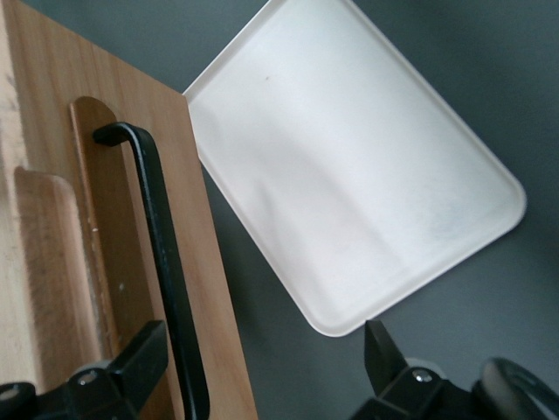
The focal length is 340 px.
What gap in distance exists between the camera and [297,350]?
0.42 m

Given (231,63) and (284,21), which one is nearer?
(284,21)

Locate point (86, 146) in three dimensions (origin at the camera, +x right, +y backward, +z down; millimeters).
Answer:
(-104, -177, -34)

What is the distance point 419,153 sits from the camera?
36.5cm

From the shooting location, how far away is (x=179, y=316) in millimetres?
170

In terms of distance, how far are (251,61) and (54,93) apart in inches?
11.86

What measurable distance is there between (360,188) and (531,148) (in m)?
0.17

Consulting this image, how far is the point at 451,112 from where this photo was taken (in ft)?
1.16

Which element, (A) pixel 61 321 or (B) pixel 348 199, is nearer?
(A) pixel 61 321

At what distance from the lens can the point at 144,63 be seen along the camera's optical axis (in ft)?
1.62

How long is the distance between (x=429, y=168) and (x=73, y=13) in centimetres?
59.9

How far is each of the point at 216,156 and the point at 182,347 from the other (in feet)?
1.07

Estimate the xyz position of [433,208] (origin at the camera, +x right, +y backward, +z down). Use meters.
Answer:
(0.162, -0.361, -0.002)

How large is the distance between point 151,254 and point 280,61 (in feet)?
1.04

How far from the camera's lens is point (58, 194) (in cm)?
16.6

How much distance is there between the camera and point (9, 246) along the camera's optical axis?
21.5 cm

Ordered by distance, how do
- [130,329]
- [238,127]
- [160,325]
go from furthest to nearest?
[238,127], [130,329], [160,325]

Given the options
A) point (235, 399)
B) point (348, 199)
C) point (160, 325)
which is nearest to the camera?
point (160, 325)

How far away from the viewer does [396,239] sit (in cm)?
37.5

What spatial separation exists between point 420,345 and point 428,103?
0.863ft

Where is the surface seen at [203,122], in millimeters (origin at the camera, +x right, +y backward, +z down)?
(-110, -462, -121)

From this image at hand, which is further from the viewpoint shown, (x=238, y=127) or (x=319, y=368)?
(x=238, y=127)

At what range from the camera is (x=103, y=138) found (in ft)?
0.60
